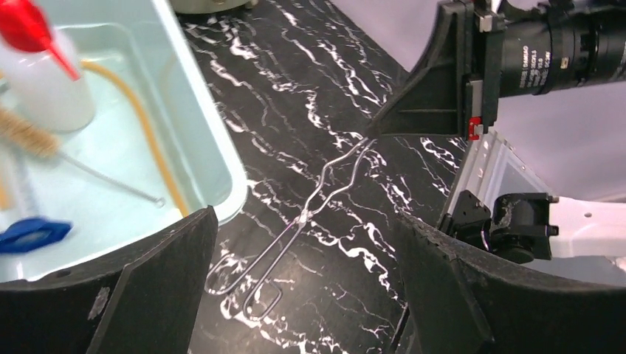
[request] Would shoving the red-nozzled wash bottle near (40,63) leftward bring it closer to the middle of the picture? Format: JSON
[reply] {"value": "no"}
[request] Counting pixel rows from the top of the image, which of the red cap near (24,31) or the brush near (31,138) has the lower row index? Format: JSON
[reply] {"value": "the red cap"}
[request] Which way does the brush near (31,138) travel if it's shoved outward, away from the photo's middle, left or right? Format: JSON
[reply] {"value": "left"}
